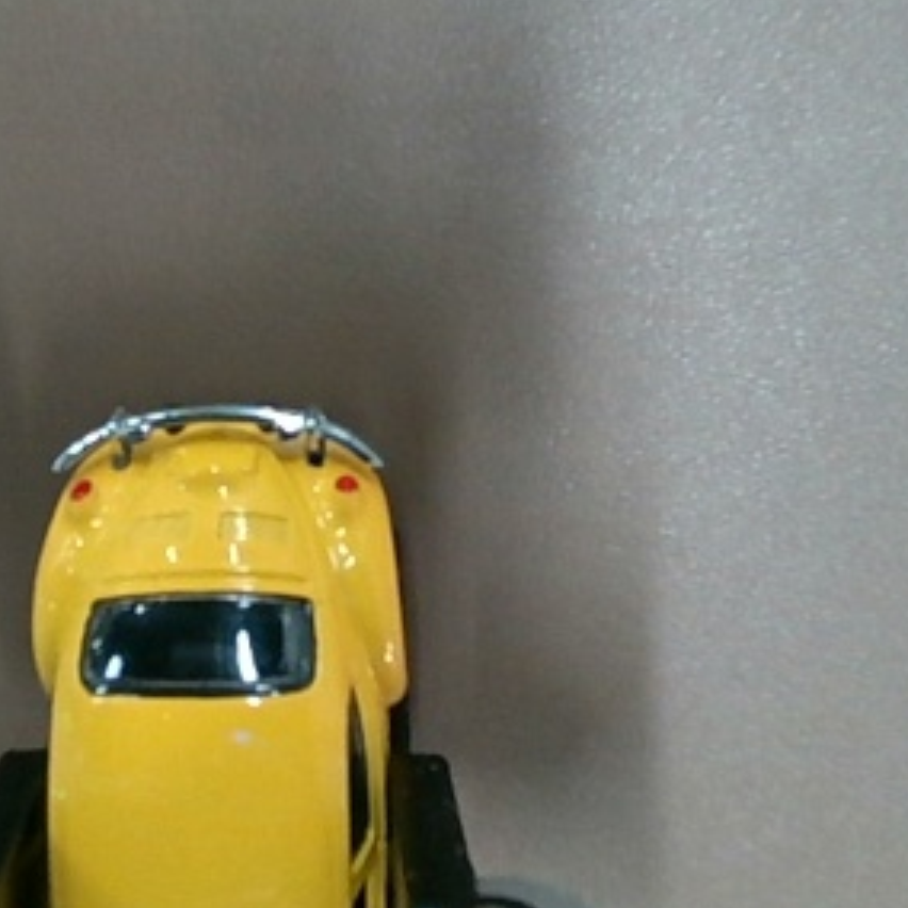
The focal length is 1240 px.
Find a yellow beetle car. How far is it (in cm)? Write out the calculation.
Location: (219, 657)
Edge pixels: (54, 757), (389, 754)
Span in pixels = √((389 − 54)² + (757 − 754)²) = 335 px
True span ≈ 3.8 cm
Depth = focal length × true span ÷ span in pixels = 1240 × 3.8 ÷ 335 = 14.1 cm
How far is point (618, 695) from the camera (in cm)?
15.3
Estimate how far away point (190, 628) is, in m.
0.138
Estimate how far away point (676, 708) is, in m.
0.153
